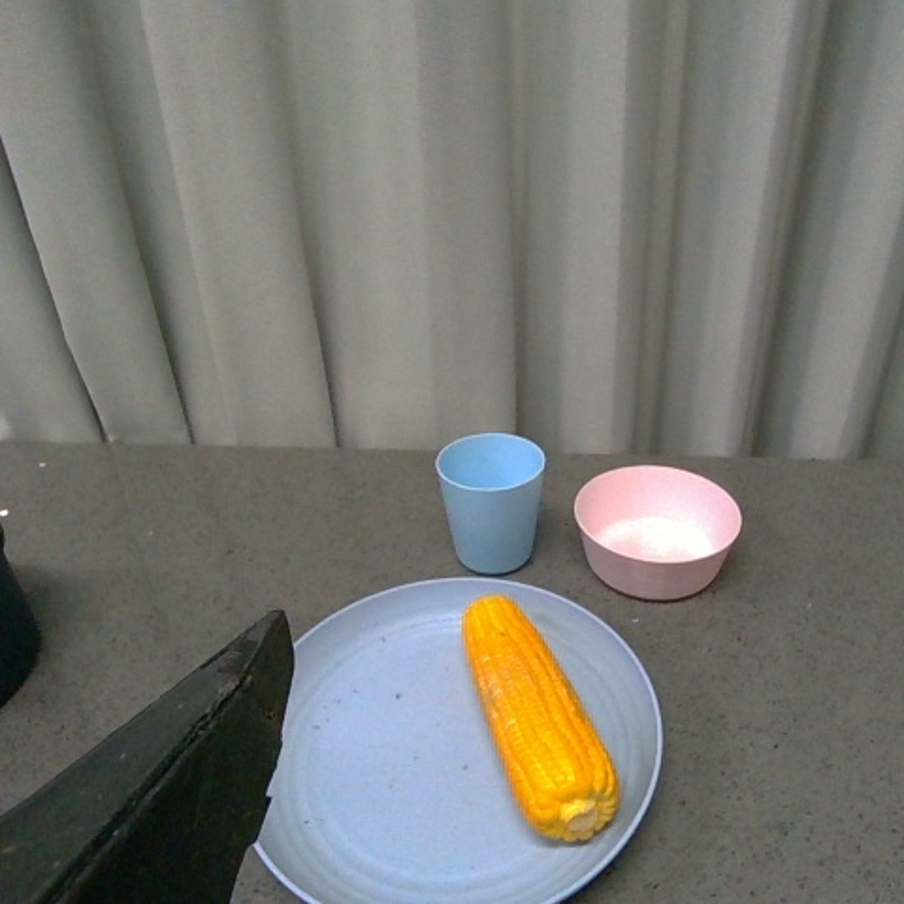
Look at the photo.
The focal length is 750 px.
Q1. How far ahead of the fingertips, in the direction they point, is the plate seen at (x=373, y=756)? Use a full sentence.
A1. Depth-wise, along the approach, the plate seen at (x=373, y=756) lies in front of the fingers by 20 centimetres.

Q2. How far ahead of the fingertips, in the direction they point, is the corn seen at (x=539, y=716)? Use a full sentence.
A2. Depth-wise, along the approach, the corn seen at (x=539, y=716) lies in front of the fingers by 19 centimetres.

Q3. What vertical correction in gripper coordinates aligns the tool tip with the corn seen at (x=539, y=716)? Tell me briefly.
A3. It's 23 centimetres down in the gripper's frame.

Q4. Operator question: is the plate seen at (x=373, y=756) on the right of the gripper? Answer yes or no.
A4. No

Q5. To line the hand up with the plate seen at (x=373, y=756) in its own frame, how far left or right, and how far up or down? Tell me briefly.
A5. You'd move 9 centimetres left and 28 centimetres down.

